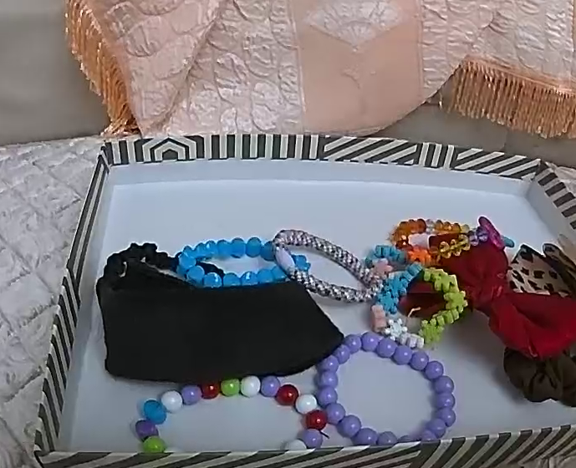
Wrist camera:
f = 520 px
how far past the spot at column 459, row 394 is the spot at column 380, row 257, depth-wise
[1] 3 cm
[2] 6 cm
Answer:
2
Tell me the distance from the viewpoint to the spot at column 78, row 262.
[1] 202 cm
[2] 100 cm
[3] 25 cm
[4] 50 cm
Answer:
3
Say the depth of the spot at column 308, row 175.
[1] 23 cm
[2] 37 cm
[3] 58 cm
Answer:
2
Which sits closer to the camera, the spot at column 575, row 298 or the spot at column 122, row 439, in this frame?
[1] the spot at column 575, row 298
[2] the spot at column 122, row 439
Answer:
2
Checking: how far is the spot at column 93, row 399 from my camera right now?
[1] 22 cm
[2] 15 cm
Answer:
1
